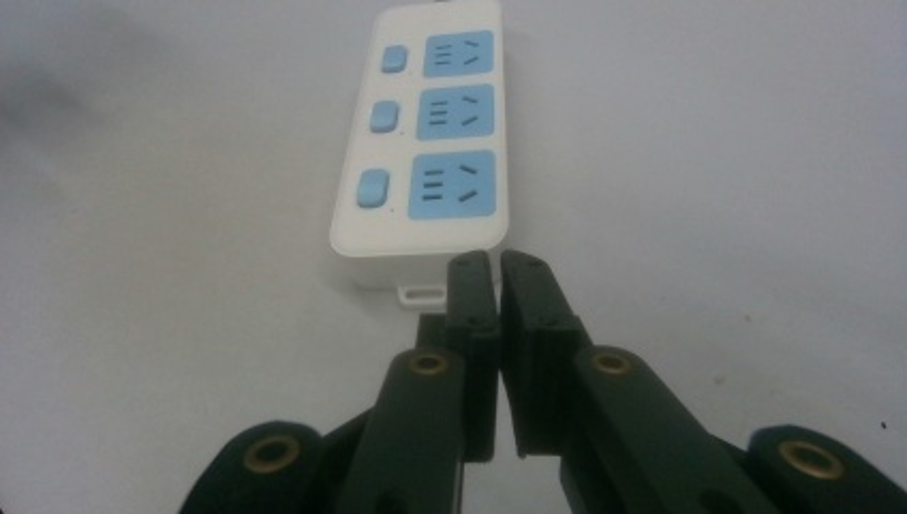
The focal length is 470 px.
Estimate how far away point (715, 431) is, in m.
0.157
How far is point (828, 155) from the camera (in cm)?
20.8
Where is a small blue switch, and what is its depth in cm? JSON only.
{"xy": [394, 52], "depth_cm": 23.6}
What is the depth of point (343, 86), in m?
0.277
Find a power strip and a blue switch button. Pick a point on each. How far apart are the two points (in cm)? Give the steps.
Power strip: at (420, 208), depth ≈ 18.4 cm
Blue switch button: at (375, 176), depth ≈ 19.5 cm
Difference in the image plane ≈ 2.4 cm
Depth difference = 19.5 - 18.4 = 1.1 cm
Straight-line distance = sqrt(difference in the image plane^2 + depth difference^2) = sqrt(2.4^2 + 1.1^2) = 2.6 cm
